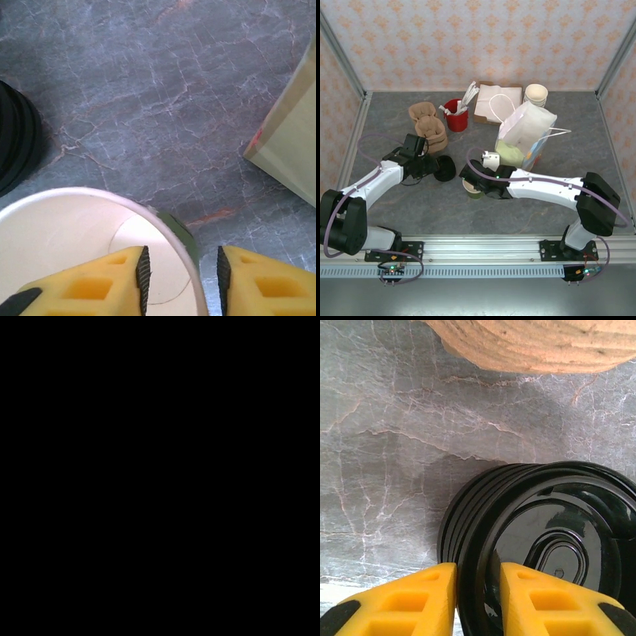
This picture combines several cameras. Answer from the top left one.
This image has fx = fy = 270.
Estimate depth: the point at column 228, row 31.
20.1 centimetres.
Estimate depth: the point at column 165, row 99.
20.5 centimetres.
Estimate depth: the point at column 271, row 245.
17.4 centimetres.
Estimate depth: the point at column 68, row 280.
7.1 centimetres.
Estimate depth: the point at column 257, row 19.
19.7 centimetres.
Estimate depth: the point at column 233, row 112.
19.2 centimetres.
